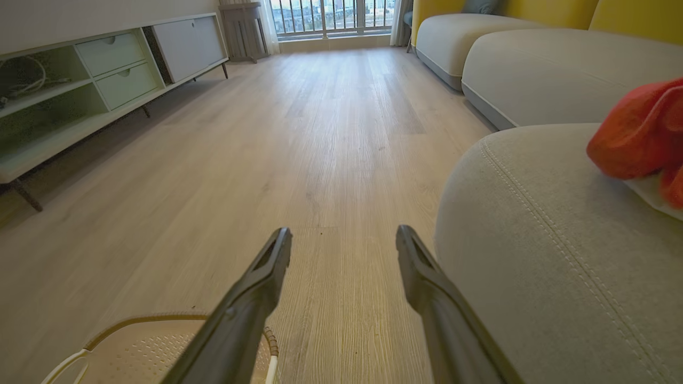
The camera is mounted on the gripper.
Question: i need the depth for the spot at (293, 113)
Use a full sentence.
Answer: In camera coordinates, the spot at (293, 113) has a depth of 1.61 m.

Question: closer one? the spot at (535, 89) / the spot at (562, 14)
Use a full sentence.
Answer: Out of the spot at (535, 89) and the spot at (562, 14), closest to the camera is the spot at (535, 89).

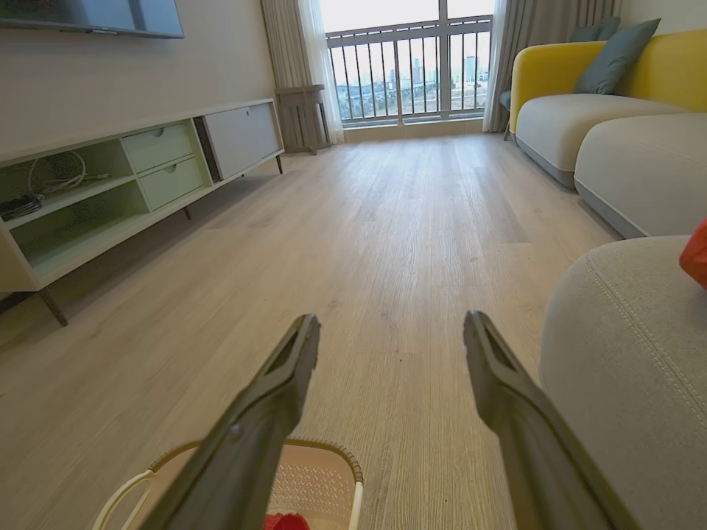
Question: i need the depth for the spot at (336, 160)
Use a full sentence.
Answer: In camera coordinates, the spot at (336, 160) has a depth of 3.24 m.

Question: closer one? the spot at (348, 124) / the spot at (375, 273)
Use a full sentence.
Answer: Out of the spot at (348, 124) and the spot at (375, 273), closest to the camera is the spot at (375, 273).

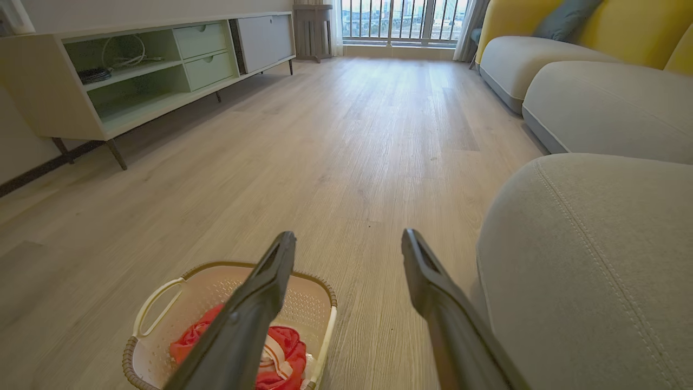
Question: i need the depth for the spot at (525, 338)
Use a full sentence.
Answer: In camera coordinates, the spot at (525, 338) has a depth of 0.34 m.

Question: closer one? the spot at (533, 149) / the spot at (126, 359)
Use a full sentence.
Answer: Out of the spot at (533, 149) and the spot at (126, 359), closest to the camera is the spot at (126, 359).

